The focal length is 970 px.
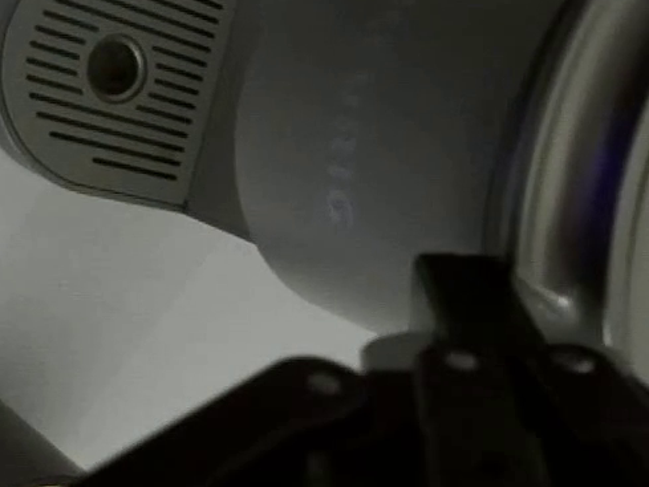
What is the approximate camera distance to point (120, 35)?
1.389 feet

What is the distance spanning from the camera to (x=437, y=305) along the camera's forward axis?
0.151 meters

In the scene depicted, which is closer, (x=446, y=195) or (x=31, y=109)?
(x=446, y=195)

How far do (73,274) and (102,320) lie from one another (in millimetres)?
31

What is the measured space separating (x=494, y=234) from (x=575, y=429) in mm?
94

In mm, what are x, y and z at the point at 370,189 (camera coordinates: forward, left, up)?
(242, -11, 14)

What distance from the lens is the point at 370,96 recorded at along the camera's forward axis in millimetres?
242

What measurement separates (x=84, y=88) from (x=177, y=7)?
0.193ft

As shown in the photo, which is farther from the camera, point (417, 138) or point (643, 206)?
point (417, 138)

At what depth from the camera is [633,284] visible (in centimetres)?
19.4

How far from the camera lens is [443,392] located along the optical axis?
120mm

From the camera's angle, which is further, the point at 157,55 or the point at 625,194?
the point at 157,55

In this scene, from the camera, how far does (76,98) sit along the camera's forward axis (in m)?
0.419

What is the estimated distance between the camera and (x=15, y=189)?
43.1 centimetres

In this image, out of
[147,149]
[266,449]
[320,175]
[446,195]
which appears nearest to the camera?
[266,449]

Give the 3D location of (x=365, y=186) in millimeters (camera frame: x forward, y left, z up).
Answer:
(244, -10, 14)

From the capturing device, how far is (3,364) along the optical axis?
0.449 metres

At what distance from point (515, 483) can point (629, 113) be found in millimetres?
110

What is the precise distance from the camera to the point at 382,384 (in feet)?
0.434

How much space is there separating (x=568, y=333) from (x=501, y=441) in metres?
0.099

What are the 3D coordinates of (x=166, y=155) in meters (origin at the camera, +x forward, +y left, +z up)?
(0.457, 0.075, 0.042)

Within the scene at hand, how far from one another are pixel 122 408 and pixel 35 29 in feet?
0.656

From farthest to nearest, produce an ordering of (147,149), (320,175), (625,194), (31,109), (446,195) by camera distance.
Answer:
(147,149), (31,109), (320,175), (446,195), (625,194)
